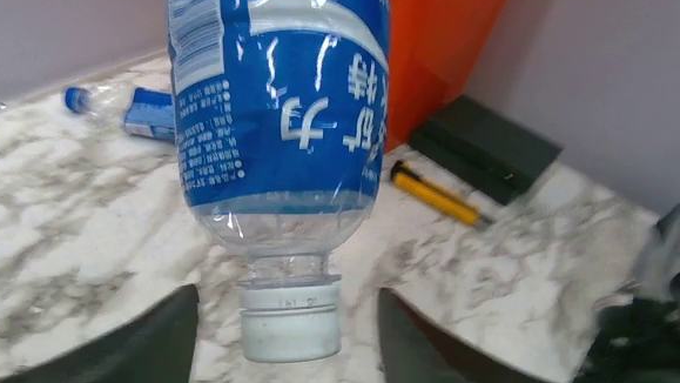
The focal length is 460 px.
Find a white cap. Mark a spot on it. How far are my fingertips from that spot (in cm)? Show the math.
Where the fingertips would meet: pixel (287, 298), depth ~ 14.9 cm
White cap: pixel (289, 322), depth ~ 12.3 cm
Ahead = object depth - fingertip depth = 12.3 - 14.9 = -2.6 cm
Right of the fingertips ~ 0.2 cm
Down from the fingertips ~ 0.3 cm
Distance = sqrt(ahead**2 + right**2 + down**2) = sqrt((-2.6)**2 + 0.2**2 + 0.3**2) = 2.6 cm
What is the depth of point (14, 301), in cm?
41.9
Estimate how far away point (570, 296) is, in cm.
50.9
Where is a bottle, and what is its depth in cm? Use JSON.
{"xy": [278, 34], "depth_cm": 10.9}
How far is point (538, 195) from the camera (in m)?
0.62
